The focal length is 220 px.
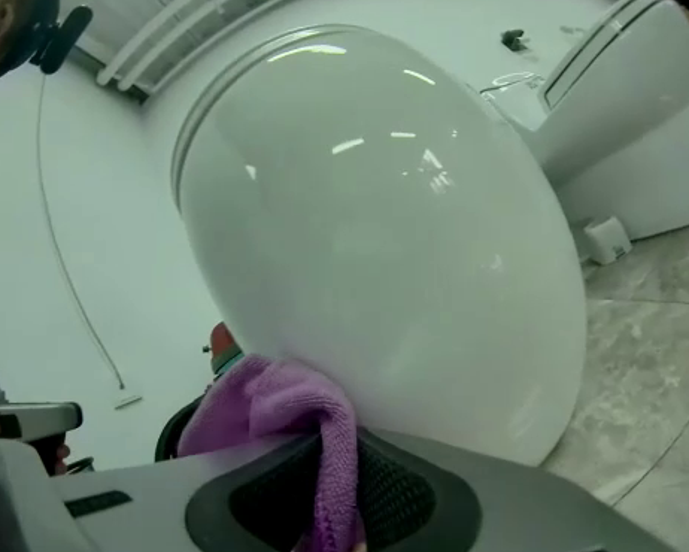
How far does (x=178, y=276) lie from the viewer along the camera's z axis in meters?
0.908

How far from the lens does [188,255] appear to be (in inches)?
40.88

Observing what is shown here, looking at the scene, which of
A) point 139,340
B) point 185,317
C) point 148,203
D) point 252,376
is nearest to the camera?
point 252,376

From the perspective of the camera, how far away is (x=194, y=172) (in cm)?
15.1

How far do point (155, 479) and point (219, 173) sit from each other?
0.168 meters

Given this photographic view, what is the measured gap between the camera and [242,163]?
12.6cm

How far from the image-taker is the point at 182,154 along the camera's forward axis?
5.98 inches

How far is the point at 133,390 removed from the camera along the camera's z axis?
1.408 feet

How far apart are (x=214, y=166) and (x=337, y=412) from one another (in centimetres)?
17.2

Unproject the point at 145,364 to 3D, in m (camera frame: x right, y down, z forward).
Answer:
(-0.619, 0.253, 0.519)

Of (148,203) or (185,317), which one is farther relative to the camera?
(148,203)

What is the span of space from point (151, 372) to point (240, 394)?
729mm

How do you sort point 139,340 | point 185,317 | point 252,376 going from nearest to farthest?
point 252,376 < point 139,340 < point 185,317

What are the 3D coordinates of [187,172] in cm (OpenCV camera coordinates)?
(-12.4, -8.8, 15.6)

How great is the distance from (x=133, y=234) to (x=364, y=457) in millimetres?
1199

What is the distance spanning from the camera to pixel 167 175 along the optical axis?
46.62 inches

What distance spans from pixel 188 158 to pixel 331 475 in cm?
22.6

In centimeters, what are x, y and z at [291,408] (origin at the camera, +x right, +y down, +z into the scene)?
(-2.4, 5.8, 8.8)

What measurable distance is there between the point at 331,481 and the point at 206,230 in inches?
6.75

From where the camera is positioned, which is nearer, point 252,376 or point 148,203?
point 252,376

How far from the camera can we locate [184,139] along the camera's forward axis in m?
0.147

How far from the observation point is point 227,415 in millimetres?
93
